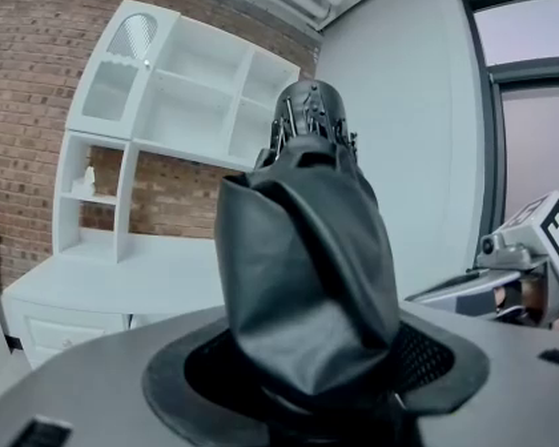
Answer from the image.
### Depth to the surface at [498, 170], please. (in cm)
55.9 centimeters

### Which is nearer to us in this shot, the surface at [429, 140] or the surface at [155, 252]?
the surface at [429, 140]

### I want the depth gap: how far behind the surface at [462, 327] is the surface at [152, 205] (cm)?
104.7 centimeters

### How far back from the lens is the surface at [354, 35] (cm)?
107.5 centimeters

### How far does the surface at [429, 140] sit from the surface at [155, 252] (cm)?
144.6 centimeters

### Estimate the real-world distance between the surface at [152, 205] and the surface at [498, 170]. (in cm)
179.5 centimeters

